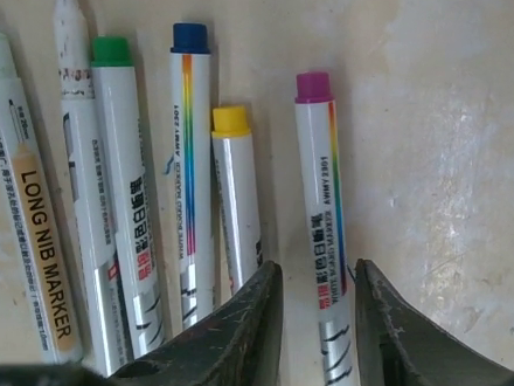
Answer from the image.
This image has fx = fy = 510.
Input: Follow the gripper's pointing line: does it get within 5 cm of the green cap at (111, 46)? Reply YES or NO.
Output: NO
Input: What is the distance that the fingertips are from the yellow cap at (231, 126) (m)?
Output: 0.048 m
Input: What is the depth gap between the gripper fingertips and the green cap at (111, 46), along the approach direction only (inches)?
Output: 1.4 in
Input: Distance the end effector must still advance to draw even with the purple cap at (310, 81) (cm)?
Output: 2.9 cm
